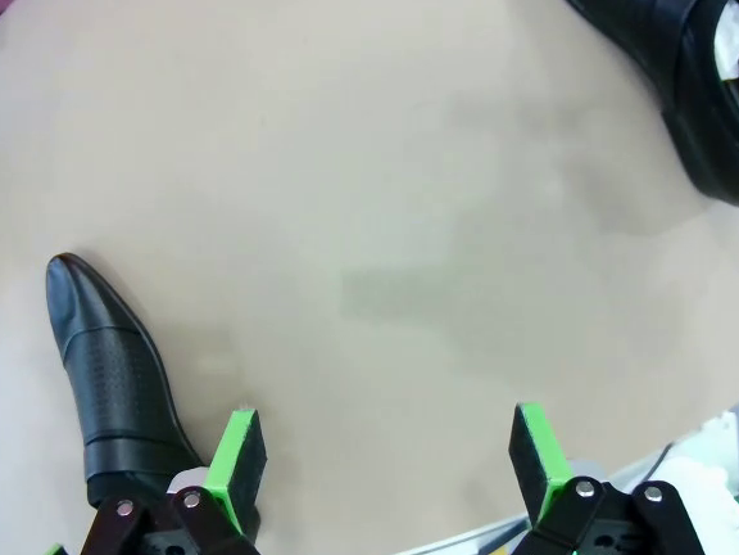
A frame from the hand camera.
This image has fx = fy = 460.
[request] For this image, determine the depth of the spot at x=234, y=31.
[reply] approx. 27.7 centimeters
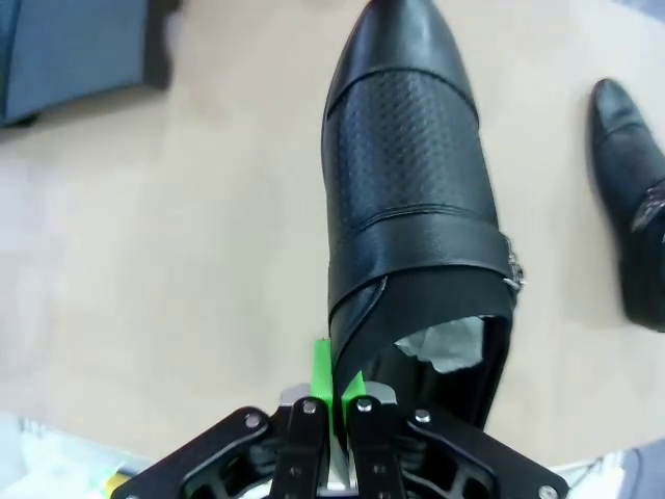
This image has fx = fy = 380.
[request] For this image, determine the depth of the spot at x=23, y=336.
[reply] approx. 35.1 centimeters
